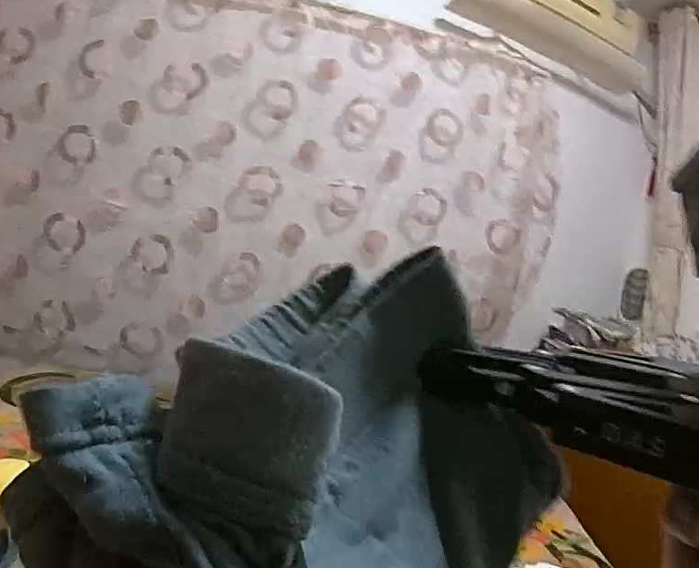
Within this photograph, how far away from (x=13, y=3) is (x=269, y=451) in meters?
2.24

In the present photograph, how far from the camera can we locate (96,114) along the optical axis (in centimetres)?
181.4

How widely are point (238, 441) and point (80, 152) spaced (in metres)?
2.01

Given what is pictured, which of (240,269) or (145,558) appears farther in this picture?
(240,269)

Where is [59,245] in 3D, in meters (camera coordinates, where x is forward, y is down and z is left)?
(1.845, -0.178, 1.021)

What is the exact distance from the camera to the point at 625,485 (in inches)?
67.81

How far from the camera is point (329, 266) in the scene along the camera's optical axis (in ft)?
6.96

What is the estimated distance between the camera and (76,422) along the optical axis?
0.320 feet

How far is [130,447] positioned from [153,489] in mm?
11

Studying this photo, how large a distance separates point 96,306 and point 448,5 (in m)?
1.78

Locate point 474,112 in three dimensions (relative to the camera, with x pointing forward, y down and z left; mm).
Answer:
(2174, -702, -519)

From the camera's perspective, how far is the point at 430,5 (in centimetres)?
206.2

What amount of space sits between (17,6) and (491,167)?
189.5 cm

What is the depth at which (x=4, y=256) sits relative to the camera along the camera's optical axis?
1794 mm

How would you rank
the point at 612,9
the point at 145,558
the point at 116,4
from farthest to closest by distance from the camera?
the point at 612,9 → the point at 116,4 → the point at 145,558

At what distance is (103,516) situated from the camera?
8.6 centimetres

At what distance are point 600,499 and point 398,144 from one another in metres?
1.48

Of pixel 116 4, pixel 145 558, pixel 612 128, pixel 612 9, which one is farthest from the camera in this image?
pixel 612 128

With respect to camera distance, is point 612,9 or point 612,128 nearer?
point 612,9

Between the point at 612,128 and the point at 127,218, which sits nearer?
the point at 127,218

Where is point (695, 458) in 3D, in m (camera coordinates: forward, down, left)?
(0.133, 0.041, -0.101)

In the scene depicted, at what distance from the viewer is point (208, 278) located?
6.584 ft

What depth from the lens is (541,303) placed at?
2.37 metres
